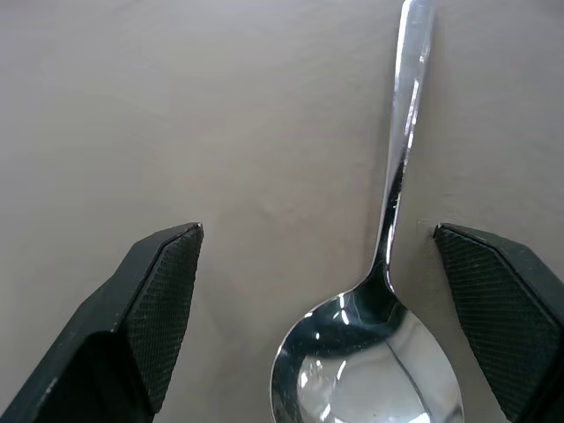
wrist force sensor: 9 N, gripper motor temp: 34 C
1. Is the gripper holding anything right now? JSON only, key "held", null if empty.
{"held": null}
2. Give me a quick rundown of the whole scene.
A shiny spoon lies on a plain greyish surface, with its bowl toward the bottom of the image and its handle running up to the top edge. Two dark gripper fingers come in from the lower left and the right. Nothing else is on the surface in view.
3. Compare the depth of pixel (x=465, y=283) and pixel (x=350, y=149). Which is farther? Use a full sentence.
Of pixel (x=465, y=283) and pixel (x=350, y=149), the one with the larger depth is pixel (x=350, y=149).
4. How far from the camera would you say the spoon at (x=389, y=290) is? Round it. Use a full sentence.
From where the picture was taken, the spoon at (x=389, y=290) is about 10 cm away.
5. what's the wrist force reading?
9 N
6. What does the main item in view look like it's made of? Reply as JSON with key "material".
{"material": "metal"}
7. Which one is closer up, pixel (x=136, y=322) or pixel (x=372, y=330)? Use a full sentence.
Comparing pixel (x=136, y=322) and pixel (x=372, y=330), the smaller distance from the camera belongs to pixel (x=136, y=322).
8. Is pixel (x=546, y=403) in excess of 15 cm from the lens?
nope
